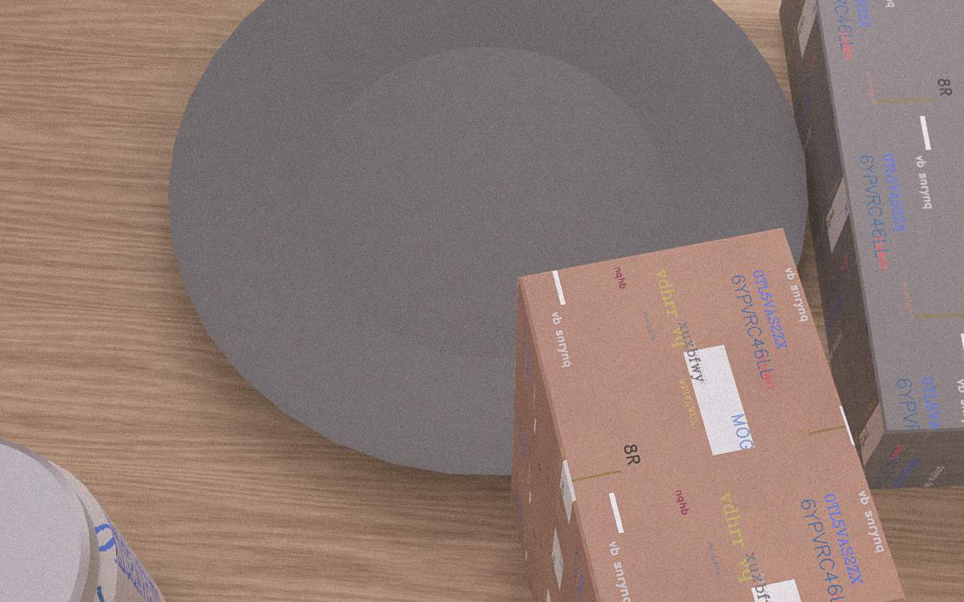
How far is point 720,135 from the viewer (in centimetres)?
56.9

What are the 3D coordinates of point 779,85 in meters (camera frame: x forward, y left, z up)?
(0.569, -0.108, 0.079)

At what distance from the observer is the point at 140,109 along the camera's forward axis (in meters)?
0.59

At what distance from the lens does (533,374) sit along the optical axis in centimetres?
37.6

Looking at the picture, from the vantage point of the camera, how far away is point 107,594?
1.354ft

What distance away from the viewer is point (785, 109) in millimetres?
565

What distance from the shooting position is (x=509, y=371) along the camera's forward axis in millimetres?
534

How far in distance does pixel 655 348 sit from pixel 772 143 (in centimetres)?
22.1

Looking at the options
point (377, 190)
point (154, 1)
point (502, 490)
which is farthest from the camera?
point (154, 1)

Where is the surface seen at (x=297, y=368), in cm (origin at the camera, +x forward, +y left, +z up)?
(52.5, 6.2, -2.3)

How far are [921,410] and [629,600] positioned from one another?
0.18m

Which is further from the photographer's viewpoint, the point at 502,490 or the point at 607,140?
the point at 607,140

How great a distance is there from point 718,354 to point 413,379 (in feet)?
0.61

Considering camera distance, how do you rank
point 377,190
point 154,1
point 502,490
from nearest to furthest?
1. point 502,490
2. point 377,190
3. point 154,1

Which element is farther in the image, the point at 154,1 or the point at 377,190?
the point at 154,1

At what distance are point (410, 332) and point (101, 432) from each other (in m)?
0.11

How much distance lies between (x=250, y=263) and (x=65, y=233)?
0.07 metres

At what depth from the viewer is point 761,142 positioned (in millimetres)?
562

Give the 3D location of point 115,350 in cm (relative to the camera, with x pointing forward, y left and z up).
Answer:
(54.5, 12.8, -1.7)

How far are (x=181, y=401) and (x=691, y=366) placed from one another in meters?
0.23

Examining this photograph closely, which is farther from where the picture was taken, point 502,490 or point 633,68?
point 633,68

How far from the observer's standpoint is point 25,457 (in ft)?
1.34

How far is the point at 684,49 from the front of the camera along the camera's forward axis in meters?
0.58
